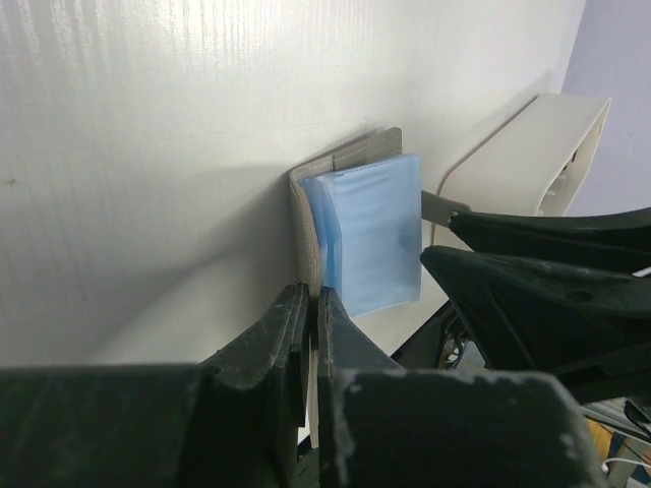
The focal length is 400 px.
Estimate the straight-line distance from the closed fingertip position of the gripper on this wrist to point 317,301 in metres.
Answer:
0.022

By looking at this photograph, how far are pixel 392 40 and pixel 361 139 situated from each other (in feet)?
0.186

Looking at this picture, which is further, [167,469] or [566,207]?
[566,207]

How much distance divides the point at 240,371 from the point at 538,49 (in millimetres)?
526

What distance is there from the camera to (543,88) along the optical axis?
0.528 metres

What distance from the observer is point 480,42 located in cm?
31.5

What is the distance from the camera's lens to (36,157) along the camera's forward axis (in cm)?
10.5

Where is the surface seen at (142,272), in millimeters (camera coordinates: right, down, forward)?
(-66, 9, 141)

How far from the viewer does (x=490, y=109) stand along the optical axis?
383 mm

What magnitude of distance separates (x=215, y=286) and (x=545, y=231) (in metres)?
0.174

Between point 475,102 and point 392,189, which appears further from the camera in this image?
point 475,102

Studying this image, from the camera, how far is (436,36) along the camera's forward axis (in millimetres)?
256

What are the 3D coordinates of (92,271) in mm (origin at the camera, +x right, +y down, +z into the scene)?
(-76, 8, 127)

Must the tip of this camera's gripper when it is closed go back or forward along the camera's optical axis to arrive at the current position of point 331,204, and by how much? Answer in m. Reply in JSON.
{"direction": "forward", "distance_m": 0.042}

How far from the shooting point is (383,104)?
0.233m

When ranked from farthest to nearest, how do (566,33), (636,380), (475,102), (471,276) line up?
(566,33), (475,102), (471,276), (636,380)

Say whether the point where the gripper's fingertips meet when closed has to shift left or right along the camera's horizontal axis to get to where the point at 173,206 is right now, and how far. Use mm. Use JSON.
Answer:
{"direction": "left", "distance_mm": 51}

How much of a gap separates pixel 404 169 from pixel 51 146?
6.10 inches

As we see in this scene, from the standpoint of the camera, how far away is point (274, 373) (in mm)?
68

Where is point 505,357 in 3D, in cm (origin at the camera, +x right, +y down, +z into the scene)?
(8.9, 5.5, 19.9)

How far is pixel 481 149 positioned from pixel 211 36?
303 millimetres

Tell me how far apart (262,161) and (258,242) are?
38 mm

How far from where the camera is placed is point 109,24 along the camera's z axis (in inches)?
4.31

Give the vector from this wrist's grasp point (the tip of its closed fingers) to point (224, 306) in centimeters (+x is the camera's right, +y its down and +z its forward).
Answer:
(-4.2, 1.0, 3.0)

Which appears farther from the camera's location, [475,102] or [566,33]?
[566,33]

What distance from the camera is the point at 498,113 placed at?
40.7 cm

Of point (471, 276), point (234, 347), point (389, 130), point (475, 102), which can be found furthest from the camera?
point (475, 102)
